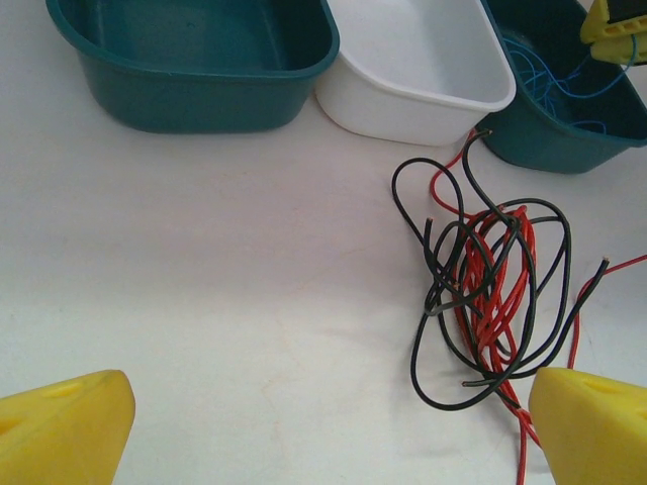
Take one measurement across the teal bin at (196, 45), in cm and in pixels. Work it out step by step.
Actual size ≈ 13.8 cm
Edges: (82, 66), (329, 66)
Size in the image = 329 − 82 = 247 px
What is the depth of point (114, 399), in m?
0.087
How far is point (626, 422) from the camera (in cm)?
6.5
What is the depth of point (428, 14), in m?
0.423
